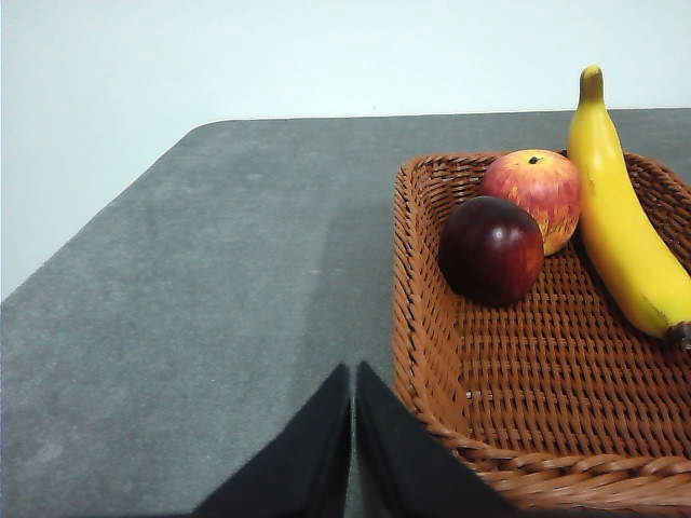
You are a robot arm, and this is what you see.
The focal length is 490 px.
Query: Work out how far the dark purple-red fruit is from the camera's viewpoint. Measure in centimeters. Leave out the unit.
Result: 28.6
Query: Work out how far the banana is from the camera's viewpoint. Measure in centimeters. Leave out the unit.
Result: 27.3
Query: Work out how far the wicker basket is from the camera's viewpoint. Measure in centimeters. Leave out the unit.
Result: 24.8
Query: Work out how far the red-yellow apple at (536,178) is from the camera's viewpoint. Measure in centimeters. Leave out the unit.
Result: 32.1
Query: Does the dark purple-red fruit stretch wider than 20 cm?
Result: no
